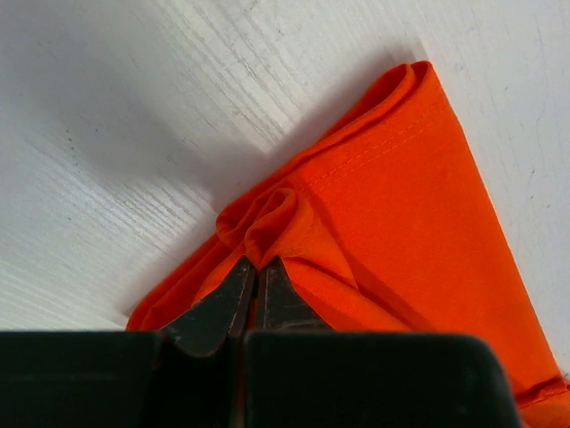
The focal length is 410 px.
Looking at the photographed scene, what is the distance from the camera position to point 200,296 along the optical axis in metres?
0.17

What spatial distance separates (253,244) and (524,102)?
15.0 cm

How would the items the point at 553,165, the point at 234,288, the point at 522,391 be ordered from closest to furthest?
the point at 234,288, the point at 553,165, the point at 522,391

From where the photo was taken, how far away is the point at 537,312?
0.33 metres

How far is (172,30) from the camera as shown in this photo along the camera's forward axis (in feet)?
0.41

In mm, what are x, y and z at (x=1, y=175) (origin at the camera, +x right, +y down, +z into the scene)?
(-94, -13, 131)

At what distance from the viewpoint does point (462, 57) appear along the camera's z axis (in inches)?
6.64

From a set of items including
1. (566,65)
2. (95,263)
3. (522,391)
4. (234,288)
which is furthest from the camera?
(522,391)

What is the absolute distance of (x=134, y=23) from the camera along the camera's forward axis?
0.12 m

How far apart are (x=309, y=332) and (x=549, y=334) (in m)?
0.41

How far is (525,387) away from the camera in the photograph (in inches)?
15.30

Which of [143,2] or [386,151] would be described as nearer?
[143,2]

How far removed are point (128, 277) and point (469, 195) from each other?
0.557 ft

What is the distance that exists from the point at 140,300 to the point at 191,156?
0.07 metres

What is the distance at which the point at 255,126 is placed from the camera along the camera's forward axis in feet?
0.50

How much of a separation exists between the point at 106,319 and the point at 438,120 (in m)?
0.17

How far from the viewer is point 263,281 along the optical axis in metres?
0.12

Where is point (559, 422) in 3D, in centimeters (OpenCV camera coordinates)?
(32.2, 24.5, 47.4)

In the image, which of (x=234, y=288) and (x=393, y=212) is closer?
(x=234, y=288)

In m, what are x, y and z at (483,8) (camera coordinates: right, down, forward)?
(0.078, -0.080, 0.160)

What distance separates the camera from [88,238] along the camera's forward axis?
0.505ft

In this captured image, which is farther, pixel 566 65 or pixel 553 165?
pixel 553 165

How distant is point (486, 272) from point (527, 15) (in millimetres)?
149
